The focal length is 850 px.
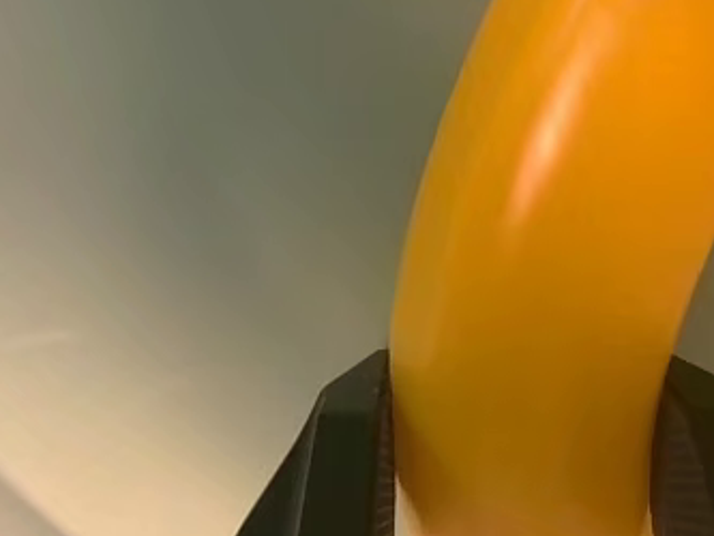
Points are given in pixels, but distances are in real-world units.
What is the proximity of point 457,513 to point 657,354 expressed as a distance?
3.5 cm

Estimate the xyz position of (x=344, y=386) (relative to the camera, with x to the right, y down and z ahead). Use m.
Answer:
(-0.002, 0.016, 0.114)

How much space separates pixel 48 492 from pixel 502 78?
11.6 cm

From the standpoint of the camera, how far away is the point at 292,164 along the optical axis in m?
0.130

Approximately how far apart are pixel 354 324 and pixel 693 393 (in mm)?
57

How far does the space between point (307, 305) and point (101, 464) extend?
0.051 m

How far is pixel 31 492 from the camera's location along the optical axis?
16.1cm

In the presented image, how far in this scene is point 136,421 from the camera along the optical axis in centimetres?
15.3

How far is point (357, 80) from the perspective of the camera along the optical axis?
0.124 m

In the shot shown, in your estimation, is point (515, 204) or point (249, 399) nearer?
point (515, 204)

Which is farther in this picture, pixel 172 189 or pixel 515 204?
pixel 172 189

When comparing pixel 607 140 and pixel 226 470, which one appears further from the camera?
pixel 226 470

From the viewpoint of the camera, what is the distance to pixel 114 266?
14.0 centimetres

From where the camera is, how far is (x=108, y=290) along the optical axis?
142 mm

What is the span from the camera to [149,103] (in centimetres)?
12.8

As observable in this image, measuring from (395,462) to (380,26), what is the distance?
0.061 metres

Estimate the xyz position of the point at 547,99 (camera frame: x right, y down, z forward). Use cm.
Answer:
(2.2, -1.9, 9.5)

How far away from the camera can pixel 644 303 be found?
10.1cm

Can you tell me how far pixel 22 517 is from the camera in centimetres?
16.3

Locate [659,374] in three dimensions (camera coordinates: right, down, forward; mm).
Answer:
(40, 14, 107)

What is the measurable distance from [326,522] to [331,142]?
0.196ft
